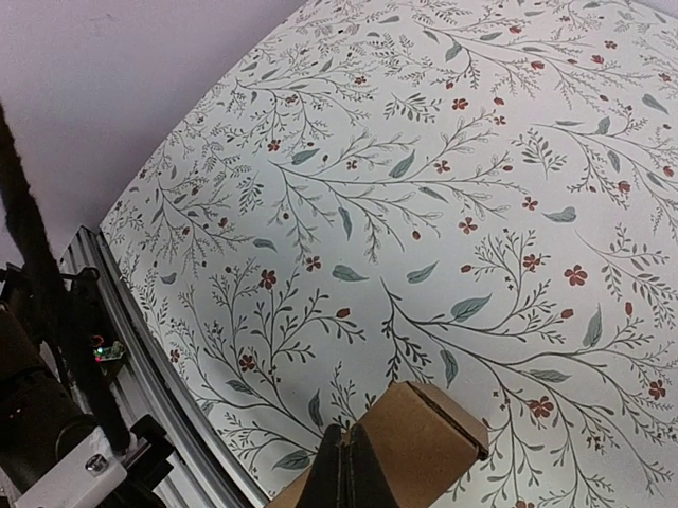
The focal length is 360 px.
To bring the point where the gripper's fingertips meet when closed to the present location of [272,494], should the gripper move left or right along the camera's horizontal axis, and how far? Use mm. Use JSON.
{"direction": "left", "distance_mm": 54}

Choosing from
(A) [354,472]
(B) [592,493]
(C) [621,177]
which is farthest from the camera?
(C) [621,177]

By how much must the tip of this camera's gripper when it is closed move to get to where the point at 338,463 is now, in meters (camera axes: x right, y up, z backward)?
(-0.002, 0.006, 0.022)

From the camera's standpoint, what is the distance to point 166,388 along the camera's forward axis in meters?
0.318

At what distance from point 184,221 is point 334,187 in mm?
193

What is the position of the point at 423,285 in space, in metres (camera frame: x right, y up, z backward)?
(0.062, -0.025, -0.267)

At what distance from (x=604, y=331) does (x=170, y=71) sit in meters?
0.657

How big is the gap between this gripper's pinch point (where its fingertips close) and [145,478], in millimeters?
122

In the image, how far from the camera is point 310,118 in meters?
0.393

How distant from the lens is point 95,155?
1.583 feet

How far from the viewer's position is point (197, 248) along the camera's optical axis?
375mm

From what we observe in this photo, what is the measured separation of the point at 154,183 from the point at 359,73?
0.322 m

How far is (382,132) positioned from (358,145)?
2.7cm

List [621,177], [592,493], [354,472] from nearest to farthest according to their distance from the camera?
[354,472] → [592,493] → [621,177]

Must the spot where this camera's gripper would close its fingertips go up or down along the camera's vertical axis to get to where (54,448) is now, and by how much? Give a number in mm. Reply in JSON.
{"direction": "down", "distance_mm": 31}

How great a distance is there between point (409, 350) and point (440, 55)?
324mm

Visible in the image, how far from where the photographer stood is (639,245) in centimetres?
20.9

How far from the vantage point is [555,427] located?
189mm

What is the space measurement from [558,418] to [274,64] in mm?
541

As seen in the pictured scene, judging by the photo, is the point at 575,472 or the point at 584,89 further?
the point at 584,89

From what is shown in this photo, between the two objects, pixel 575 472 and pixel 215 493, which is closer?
pixel 575 472

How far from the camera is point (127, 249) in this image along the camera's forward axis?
0.433 m

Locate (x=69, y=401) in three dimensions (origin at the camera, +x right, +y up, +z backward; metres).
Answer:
(-0.135, -0.075, -0.134)

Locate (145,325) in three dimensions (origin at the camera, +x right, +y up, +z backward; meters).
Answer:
(-0.221, -0.083, -0.364)

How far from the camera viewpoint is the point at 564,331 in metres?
0.212

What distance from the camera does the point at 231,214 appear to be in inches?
14.81

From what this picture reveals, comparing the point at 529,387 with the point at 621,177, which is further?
the point at 621,177
